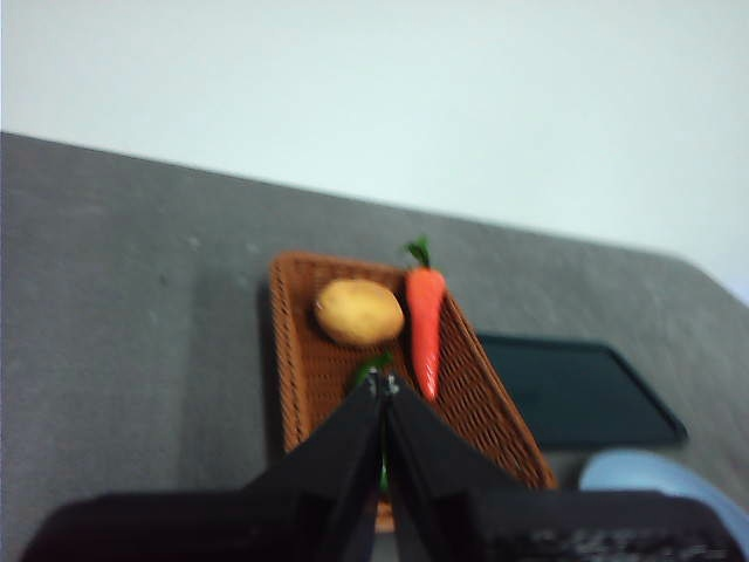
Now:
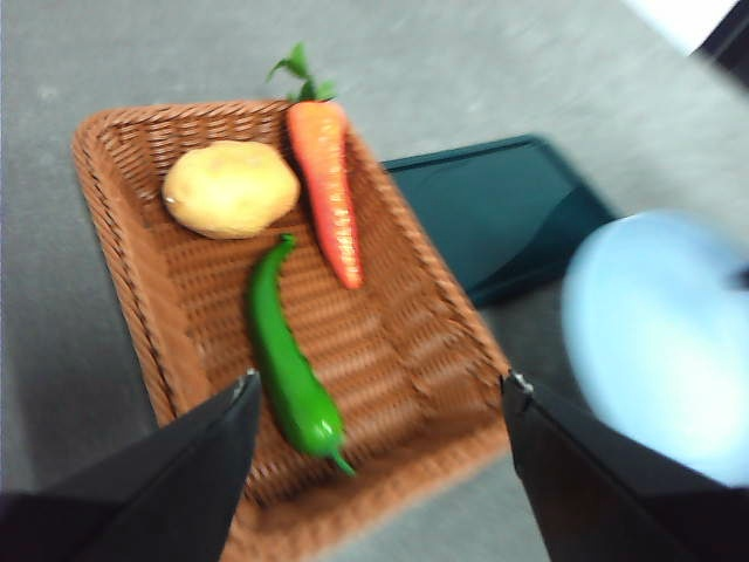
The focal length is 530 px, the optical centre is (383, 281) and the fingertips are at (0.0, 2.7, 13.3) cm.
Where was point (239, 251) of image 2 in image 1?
[350, 355]
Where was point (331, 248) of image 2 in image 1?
[419, 365]
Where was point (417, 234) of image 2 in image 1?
[487, 365]
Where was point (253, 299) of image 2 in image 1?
[353, 385]
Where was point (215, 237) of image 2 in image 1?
[338, 341]
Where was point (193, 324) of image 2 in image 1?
[310, 390]
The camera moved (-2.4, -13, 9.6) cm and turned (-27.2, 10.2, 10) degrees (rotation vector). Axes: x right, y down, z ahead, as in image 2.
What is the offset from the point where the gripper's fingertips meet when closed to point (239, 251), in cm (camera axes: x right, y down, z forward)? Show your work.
Match in image 1: (350, 355)
Lens distortion: small
Without the rotation = (350, 355) rotated by (27.2, -10.2, -10) degrees = (239, 109)
Disparity in y = 109 - 251 = -142 px
Pixels from centre = 109 - 281 = -172 px
Depth = (focal length * move down - pixels from centre * move ahead) / disparity = (530 * (-13) - (-172) * 9.6) / (-142) = (-6890 - (-1651.2)) / (-142) = -5238.8 / (-142) = 36.9 cm
Right of the camera = (x - centre x) * depth / focal length = (239 - 383) * 36.9 / 530 = -10.0 cm
Down from the camera = (y - centre y) * depth / focal length = (251 - 281) * 36.9 / 530 = -2.1 cm
From the fingertips = (right, down, depth) - fingertips = (-10.0, -2.1, 36.9) - (0.0, 2.7, 13.3) = (-10.0, -4.8, 23.6) cm
Would closing now pinch that exact spot? no
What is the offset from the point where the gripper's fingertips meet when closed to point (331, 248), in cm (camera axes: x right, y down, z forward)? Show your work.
Match in image 1: (419, 365)
Lens distortion: small
Without the rotation = (419, 365) rotated by (27.2, -10.2, -10) degrees = (314, 108)
Disparity in y = 108 - 248 = -140 px
Pixels from centre = 108 - 281 = -173 px
Depth = (focal length * move down - pixels from centre * move ahead) / disparity = (530 * (-13) - (-173) * 9.6) / (-140) = (-6890 - (-1660.8)) / (-140) = -5229.2 / (-140) = 37.4 cm
Right of the camera = (x - centre x) * depth / focal length = (331 - 383) * 37.4 / 530 = -3.7 cm
Down from the camera = (y - centre y) * depth / focal length = (248 - 281) * 37.4 / 530 = -2.3 cm
From the fingertips = (right, down, depth) - fingertips = (-3.7, -2.3, 37.4) - (0.0, 2.7, 13.3) = (-3.7, -5.0, 24.1) cm
Would closing now pinch that exact spot? no
